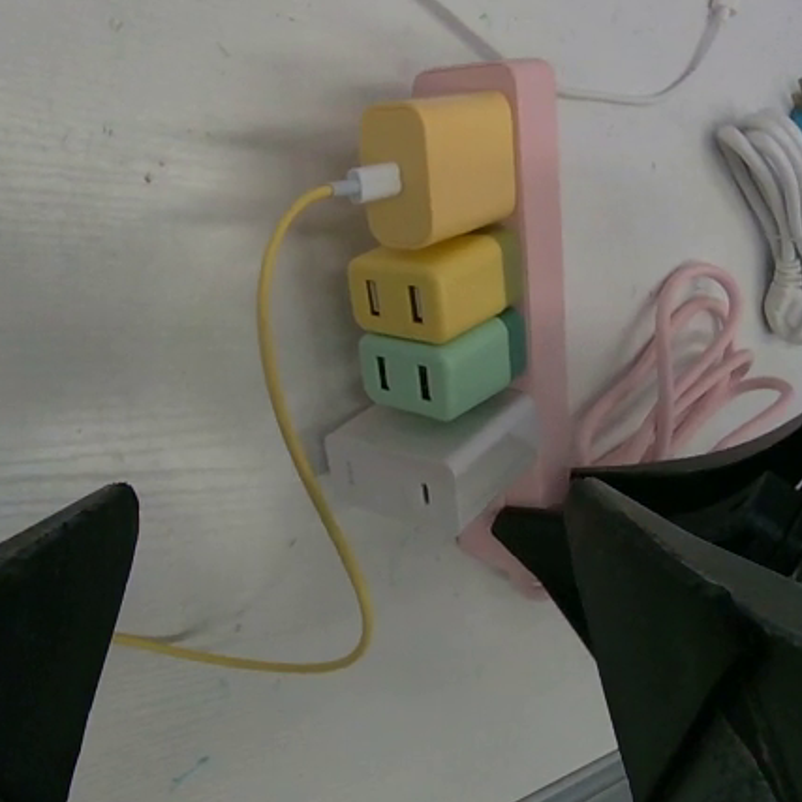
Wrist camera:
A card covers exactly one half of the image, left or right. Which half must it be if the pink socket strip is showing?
left
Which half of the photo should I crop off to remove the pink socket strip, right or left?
right
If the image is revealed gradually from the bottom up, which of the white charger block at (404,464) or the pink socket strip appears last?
the pink socket strip
